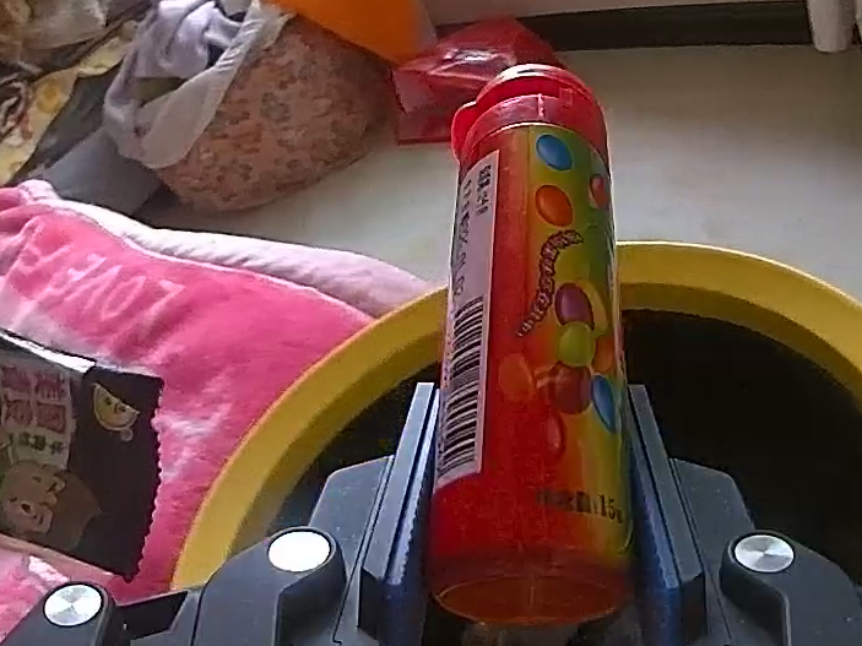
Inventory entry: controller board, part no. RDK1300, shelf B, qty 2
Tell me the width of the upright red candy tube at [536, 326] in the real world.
About 0.024 m.
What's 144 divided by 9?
16
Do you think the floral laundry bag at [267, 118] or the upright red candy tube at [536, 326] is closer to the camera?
The upright red candy tube is nearer.
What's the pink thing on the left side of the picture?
It's a soft, plush pink cushion or pillow with white lettering.
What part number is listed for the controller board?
RDK1300
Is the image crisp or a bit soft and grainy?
A bit soft and grainy
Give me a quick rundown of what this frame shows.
A gripper holds a red candy tube over a yellow-rimmed round container, with a pink cushion, a black snack packet and a floral bag nearby.
